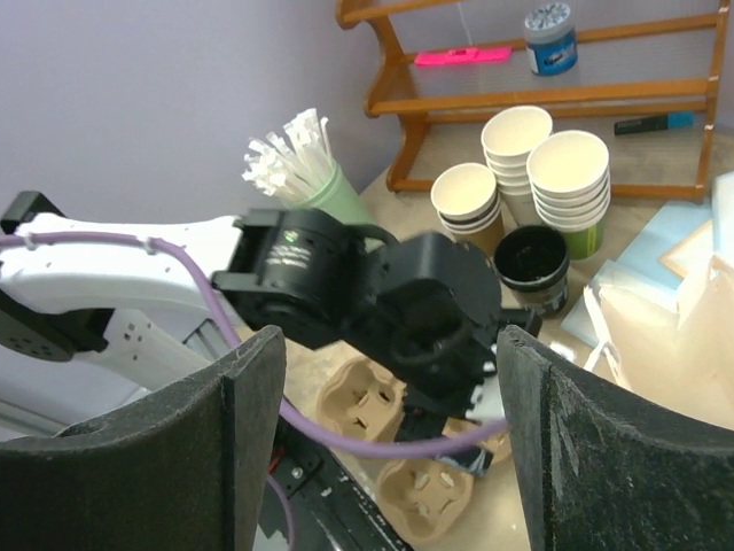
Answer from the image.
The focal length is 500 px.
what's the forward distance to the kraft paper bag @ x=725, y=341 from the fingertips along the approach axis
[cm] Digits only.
12.5
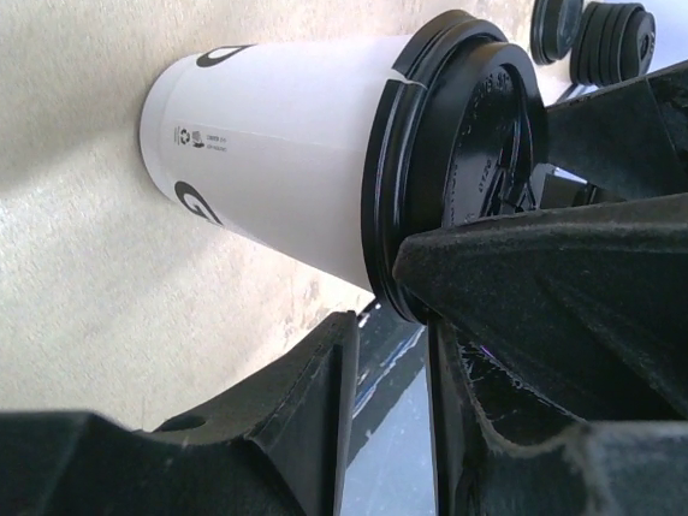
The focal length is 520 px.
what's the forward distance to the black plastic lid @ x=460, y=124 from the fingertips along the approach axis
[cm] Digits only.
1.8
